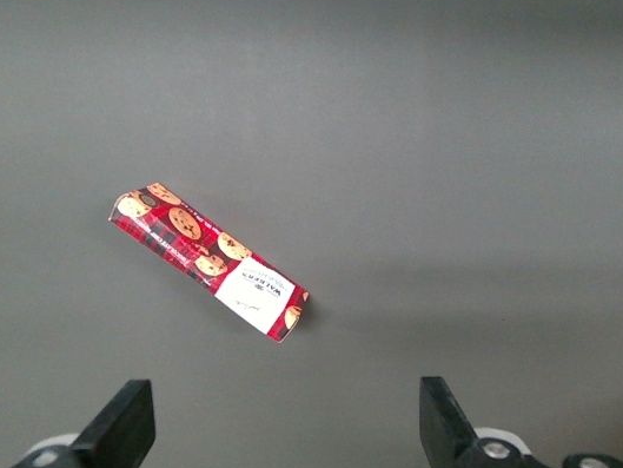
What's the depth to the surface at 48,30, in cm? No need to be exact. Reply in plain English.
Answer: I'd say 51 cm.
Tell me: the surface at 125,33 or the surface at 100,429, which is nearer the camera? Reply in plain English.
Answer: the surface at 100,429
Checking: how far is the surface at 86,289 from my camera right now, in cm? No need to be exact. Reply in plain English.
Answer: Close to 56 cm.
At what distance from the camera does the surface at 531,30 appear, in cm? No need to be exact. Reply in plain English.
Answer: Somewhere near 50 cm.
